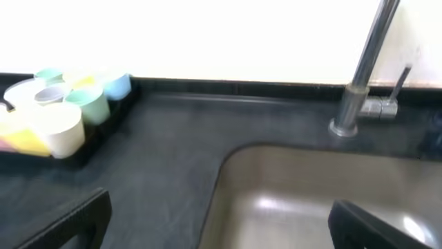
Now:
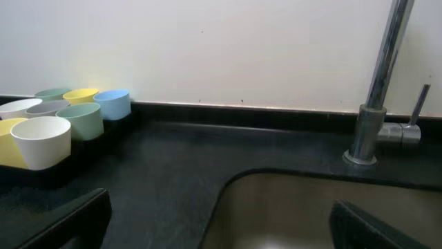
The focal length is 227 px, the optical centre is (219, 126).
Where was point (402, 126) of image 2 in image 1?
[382, 103]
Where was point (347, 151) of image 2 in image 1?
[332, 123]
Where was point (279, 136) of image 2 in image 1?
[272, 108]
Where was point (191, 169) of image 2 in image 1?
[194, 146]
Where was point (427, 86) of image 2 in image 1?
[408, 69]
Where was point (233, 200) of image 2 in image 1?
[232, 173]
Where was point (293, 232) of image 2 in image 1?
[280, 198]
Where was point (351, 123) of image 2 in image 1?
[340, 92]
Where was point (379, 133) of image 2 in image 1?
[361, 110]
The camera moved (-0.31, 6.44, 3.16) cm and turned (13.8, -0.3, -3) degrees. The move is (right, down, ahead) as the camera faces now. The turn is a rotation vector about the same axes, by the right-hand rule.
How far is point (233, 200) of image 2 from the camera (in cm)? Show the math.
Match in image 1: (232, 173)
Lens distortion: small
Corrected for the turn = (232, 173) rotated by (-13.8, 0.3, 3) degrees = (230, 235)
Disparity in y = 235 − 200 = 35 px
Pixels from centre = 235 − 126 = 109 px
Depth = (focal length × move down − pixels from centre × move ahead) / disparity = (227 × 6.44 − 109 × 3.16) / 35 = (1461.88 − 344.44) / 35 = 1117.44 / 35 = 31.9 cm
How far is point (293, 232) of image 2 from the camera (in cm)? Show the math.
Match in image 1: (280, 198)
Lens distortion: small
Corrected for the turn = (280, 198) rotated by (-13.8, 0.3, 3) degrees = (283, 268)
Disparity in y = 268 − 232 = 36 px
Pixels from centre = 268 − 126 = 142 px
Depth = (focal length × move down − pixels from centre × move ahead) / disparity = (227 × 6.44 − 142 × 3.16) / 36 = (1461.88 − 448.72) / 36 = 1013.16 / 36 = 28.1 cm
